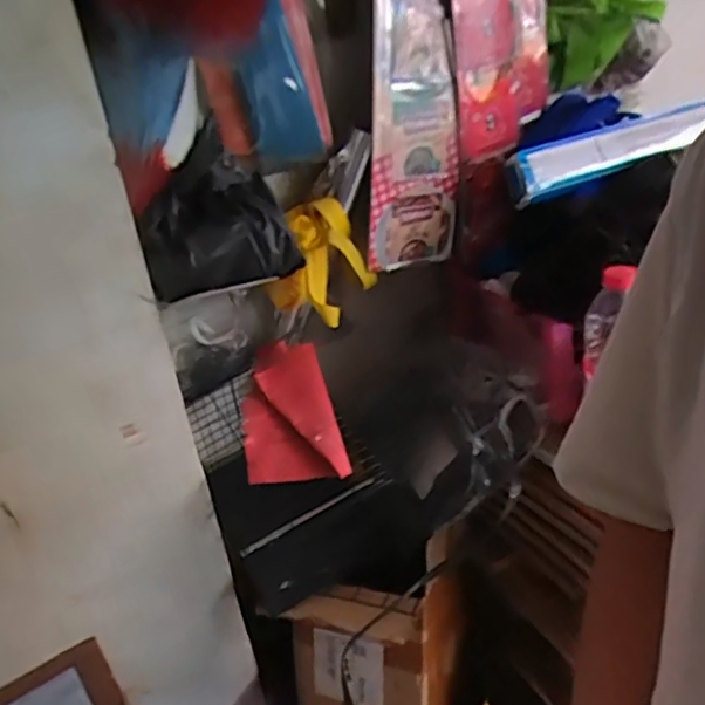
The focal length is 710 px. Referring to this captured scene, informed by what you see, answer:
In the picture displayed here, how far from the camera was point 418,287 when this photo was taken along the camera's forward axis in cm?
99.6

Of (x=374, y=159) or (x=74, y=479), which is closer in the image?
(x=74, y=479)

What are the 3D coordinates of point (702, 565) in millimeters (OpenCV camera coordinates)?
(137, 83, 278)

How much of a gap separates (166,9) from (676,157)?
0.650m

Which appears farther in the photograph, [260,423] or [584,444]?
[260,423]

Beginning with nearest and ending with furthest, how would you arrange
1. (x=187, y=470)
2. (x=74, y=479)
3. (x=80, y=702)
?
1. (x=80, y=702)
2. (x=74, y=479)
3. (x=187, y=470)

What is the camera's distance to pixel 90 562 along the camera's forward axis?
0.783m

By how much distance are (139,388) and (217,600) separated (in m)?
0.351

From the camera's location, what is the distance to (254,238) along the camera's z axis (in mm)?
731

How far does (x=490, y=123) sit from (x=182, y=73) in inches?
16.89

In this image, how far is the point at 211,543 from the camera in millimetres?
877

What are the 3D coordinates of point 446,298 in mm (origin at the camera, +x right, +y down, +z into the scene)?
(132, -76, 990)

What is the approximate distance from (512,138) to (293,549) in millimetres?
611

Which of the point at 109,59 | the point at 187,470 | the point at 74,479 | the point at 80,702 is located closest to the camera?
the point at 80,702

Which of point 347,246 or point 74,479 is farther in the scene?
point 347,246

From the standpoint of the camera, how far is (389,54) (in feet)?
2.696

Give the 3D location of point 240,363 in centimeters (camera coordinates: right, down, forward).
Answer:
(-14.3, 1.4, 90.3)

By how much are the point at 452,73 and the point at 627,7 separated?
0.330 meters

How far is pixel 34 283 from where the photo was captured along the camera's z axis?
593 millimetres

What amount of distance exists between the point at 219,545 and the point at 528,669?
0.677 metres

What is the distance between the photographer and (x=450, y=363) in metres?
0.981

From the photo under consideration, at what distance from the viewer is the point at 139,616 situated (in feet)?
2.815

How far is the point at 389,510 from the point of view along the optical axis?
906mm
